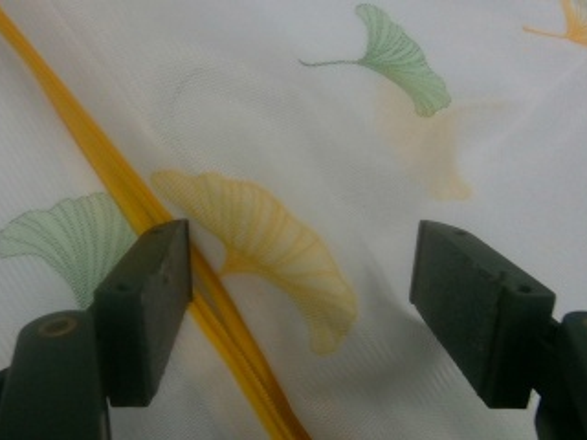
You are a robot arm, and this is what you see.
Is point [239, 57] in excess of 29 centimetres from the lens? Answer yes or no.
No.
Is point [578, 283] nearer the camera than point [479, 402], or is it the reverse?
Point [479, 402].
How far is point [393, 321] from where the picture was taken in cm? A rough figure will do. Spell it out.
Ten centimetres.
How far away does point [470, 297] sit from the point where this was shot in cm? A rough figure will do. Spell it out.
Eight centimetres.
I want to know how far point [199, 325] is from the camera. I need it in cm. A rough figure will do. Spell it out.
Nine centimetres.
i need the depth for point [188, 206]
I need it in cm. A rough figure will do. Spell it out.
Nine centimetres.
Please compute the straight-line distance between point [188, 206] and point [199, 325]. I need it in cm. A rough figure will do. Spell it out.
Three centimetres.
